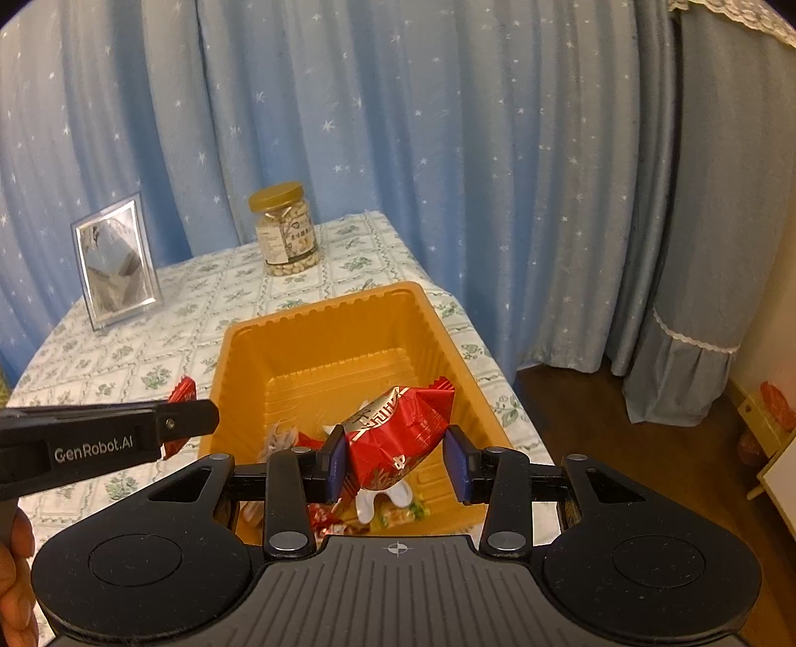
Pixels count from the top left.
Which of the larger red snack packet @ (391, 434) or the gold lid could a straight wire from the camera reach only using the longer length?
the gold lid
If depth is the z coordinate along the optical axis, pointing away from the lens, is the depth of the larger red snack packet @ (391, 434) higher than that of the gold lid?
no
